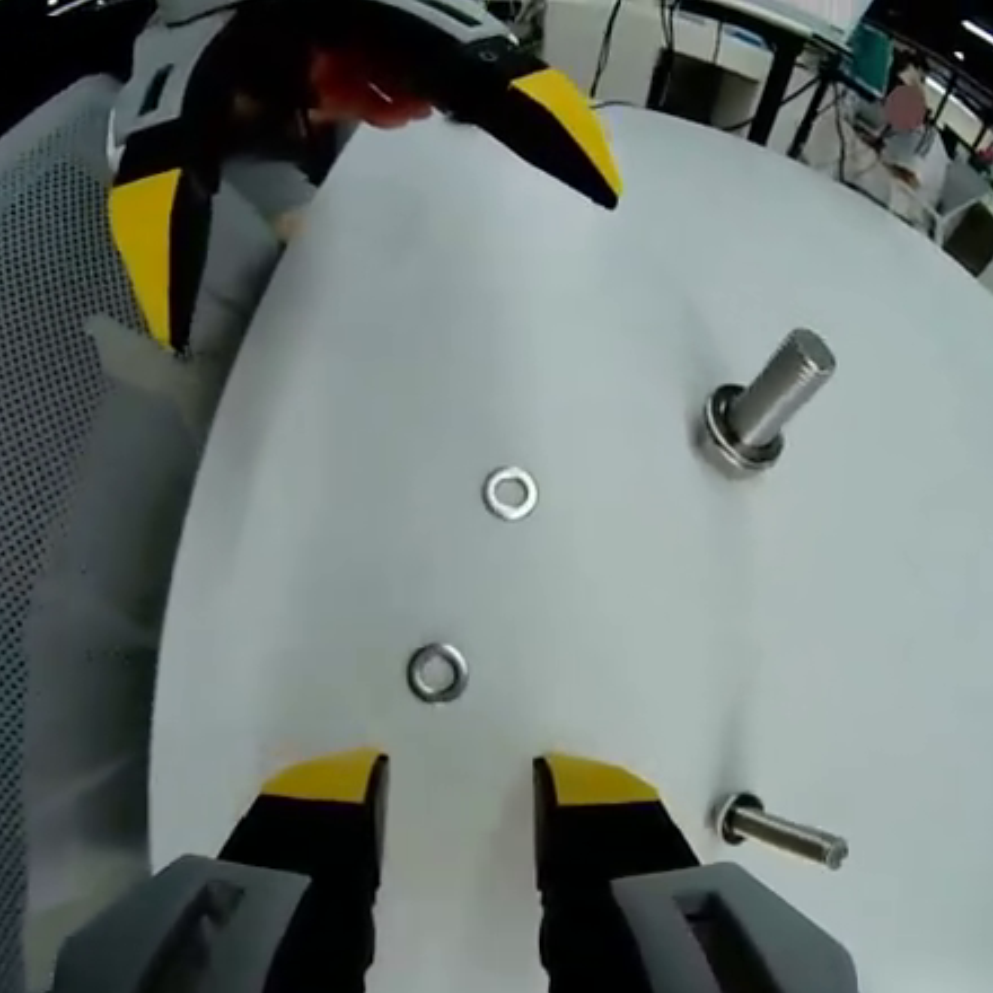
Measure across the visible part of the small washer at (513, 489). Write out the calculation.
Actual size ≈ 2.0 cm
Opposite edges: (491, 512), (530, 473)
Apparent size = √((530 − 491)² + (512 − 473)²) = 55 px
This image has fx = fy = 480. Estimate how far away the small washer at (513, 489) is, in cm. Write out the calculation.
Depth = focal length × actual size ÷ apparent size = 480 × 2.0 ÷ 55 = 17.5 cm
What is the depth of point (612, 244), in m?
0.201
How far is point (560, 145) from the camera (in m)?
0.092
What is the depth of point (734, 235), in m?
0.207
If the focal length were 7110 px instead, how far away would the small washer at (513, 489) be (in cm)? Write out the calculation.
Depth = focal length × actual size ÷ apparent size = 7110 × 2.0 ÷ 55 = 258.5 cm
